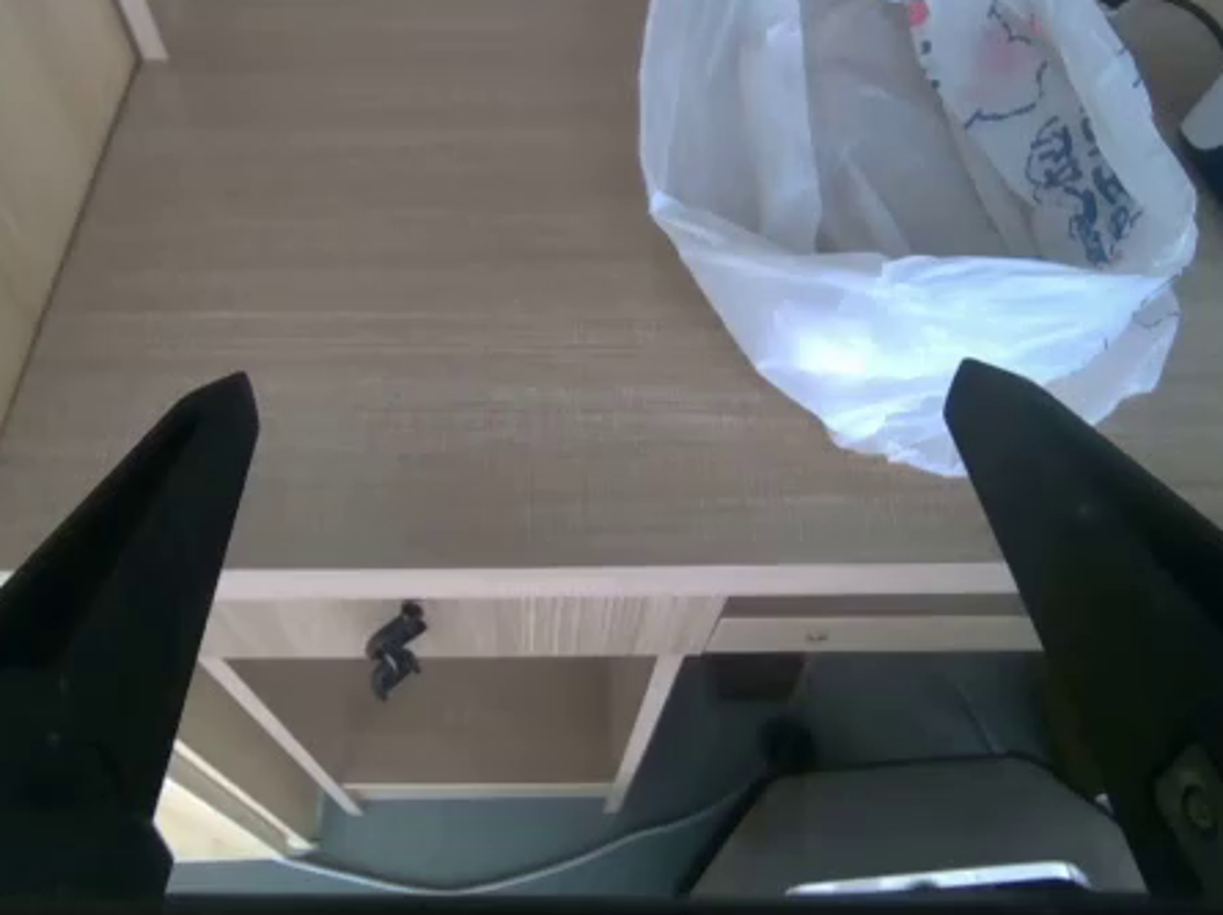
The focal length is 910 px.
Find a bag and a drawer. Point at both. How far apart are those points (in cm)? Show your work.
Bag: pixel (878, 133), depth ≈ 48.3 cm
Drawer: pixel (564, 625), depth ≈ 43.9 cm
Difference across the image ≈ 30.4 cm
Depth difference = 48.3 − 43.9 = 4.4 cm
Straight-line distance = √(difference across the image² + depth difference²) = √(30.4² + 4.4²) = 30.7 cm
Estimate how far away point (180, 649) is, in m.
0.10
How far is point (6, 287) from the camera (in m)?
0.39
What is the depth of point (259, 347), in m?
0.41
